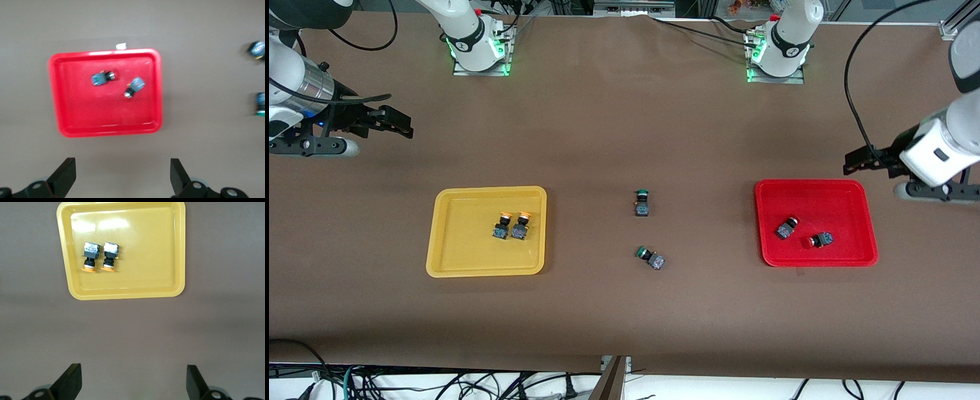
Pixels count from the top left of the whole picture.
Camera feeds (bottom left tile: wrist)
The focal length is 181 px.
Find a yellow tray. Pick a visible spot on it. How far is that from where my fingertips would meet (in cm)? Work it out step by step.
Where the fingertips would meet: pixel (136, 368), depth ≈ 16.4 cm
Yellow tray: pixel (146, 251), depth ≈ 51.1 cm
Forward = object depth - fingertip depth = 51.1 - 16.4 = 34.7 cm
Right of the fingertips ≈ 0.8 cm
Down from the fingertips ≈ -20.5 cm
Distance = √(forward² + right² + down²) = √(34.7² + 0.8² + (-20.5)²) = 40.3 cm
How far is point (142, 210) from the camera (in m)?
0.482
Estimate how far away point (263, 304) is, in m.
0.539
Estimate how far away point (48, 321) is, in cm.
57.8
